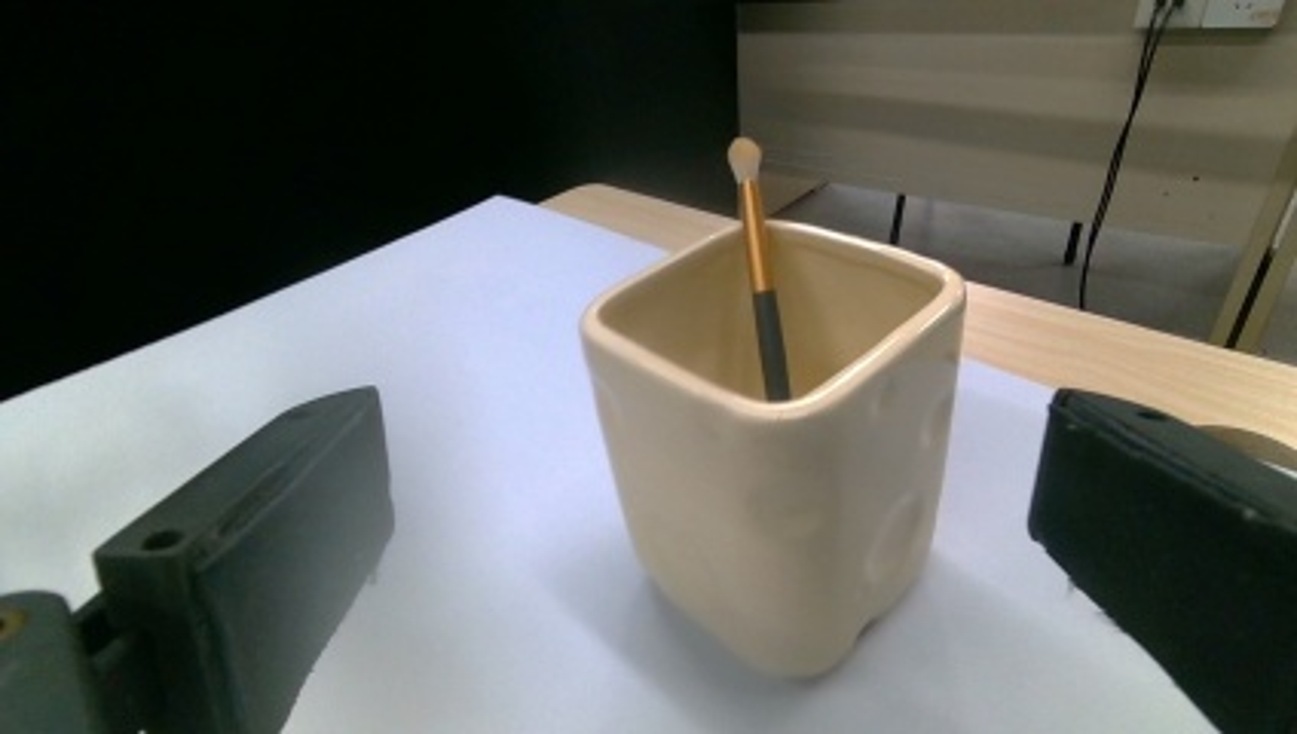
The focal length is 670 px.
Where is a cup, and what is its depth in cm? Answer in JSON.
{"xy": [781, 493], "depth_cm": 14.8}
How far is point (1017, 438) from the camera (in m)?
0.266
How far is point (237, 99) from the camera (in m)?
0.714
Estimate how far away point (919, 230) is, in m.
1.821
